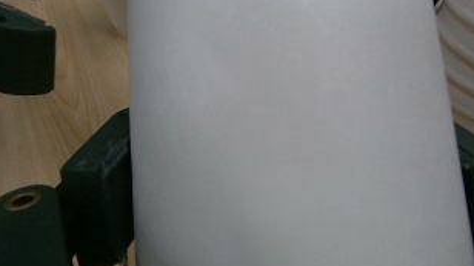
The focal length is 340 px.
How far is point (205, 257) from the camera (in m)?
0.06
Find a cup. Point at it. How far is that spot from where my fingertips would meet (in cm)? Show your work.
Where the fingertips would meet: pixel (271, 123), depth ≈ 11.2 cm
Cup: pixel (290, 105), depth ≈ 5.5 cm
Ahead = object depth - fingertip depth = 5.5 - 11.2 = -5.7 cm
Right of the fingertips ≈ -0.2 cm
Down from the fingertips ≈ -0.6 cm
Straight-line distance = √(ahead² + right² + down²) = √((-5.7)² + (-0.2)² + (-0.6)²) = 5.7 cm
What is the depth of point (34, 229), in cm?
5.4
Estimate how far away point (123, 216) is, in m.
0.07
